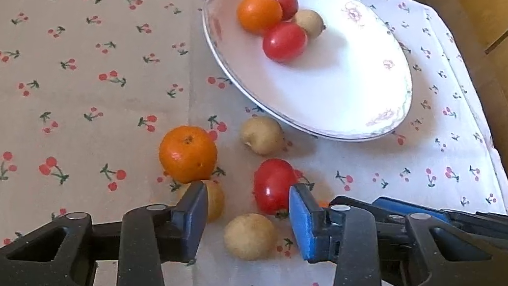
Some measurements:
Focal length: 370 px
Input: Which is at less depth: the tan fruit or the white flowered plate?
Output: The tan fruit
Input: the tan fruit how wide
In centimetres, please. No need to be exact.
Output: About 3 centimetres
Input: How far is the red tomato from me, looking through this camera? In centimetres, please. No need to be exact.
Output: About 22 centimetres
